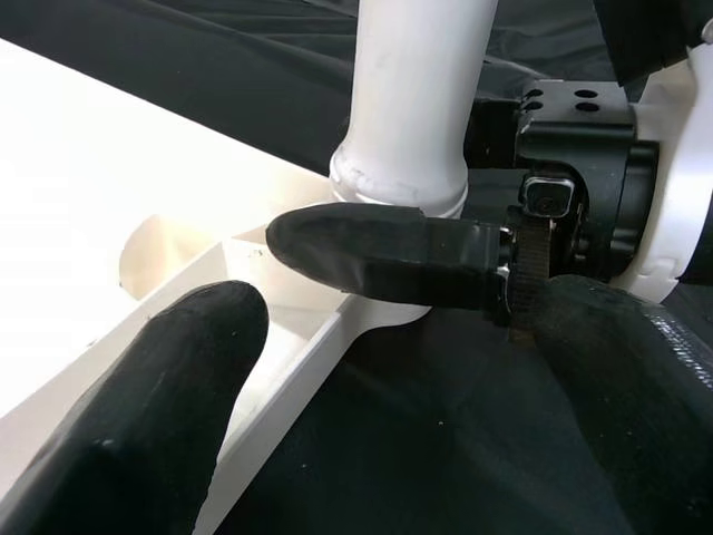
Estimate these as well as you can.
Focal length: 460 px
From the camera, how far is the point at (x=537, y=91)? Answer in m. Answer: It's roughly 0.14 meters from the lens.
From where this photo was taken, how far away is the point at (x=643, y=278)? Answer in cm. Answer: It's roughly 12 centimeters from the lens.
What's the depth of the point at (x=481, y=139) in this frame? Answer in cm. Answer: Maybe 16 centimeters.
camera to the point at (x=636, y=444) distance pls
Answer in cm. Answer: Maybe 7 centimeters.
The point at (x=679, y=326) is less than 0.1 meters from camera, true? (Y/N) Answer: Y
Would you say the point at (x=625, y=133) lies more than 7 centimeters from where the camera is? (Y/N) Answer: Y
